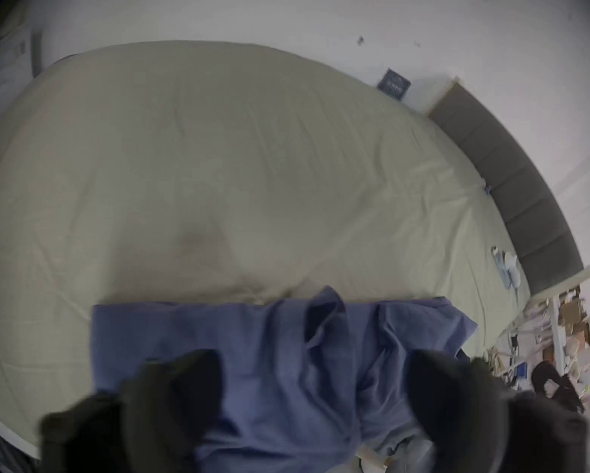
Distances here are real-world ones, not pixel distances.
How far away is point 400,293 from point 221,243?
0.266m

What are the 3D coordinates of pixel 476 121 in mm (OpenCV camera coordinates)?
(919, -634, 737)

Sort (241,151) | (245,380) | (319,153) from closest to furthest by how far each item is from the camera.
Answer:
(245,380), (241,151), (319,153)

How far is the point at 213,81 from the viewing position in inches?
16.93

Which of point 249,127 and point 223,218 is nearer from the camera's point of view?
point 223,218

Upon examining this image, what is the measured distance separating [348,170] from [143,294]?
0.393m

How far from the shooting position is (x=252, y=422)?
14.3cm

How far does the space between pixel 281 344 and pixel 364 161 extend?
1.400 feet

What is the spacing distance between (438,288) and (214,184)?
1.384 feet

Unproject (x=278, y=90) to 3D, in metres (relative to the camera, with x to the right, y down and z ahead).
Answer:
(-0.055, -0.406, 0.510)

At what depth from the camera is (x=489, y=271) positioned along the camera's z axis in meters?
0.483

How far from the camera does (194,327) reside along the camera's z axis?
0.542 ft

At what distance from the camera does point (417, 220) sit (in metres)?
0.427

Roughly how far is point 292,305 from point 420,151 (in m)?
0.774

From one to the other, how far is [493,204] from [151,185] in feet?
4.185

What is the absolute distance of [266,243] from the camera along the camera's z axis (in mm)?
254

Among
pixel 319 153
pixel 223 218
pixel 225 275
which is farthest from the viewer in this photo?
pixel 319 153

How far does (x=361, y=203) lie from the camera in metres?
0.367

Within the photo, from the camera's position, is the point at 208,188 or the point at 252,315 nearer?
the point at 252,315

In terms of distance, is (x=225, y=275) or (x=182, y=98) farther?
(x=182, y=98)

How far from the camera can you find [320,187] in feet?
1.131

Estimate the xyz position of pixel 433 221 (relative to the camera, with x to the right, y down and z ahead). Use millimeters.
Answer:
(339, -43, 455)

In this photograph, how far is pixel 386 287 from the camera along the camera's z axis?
291mm
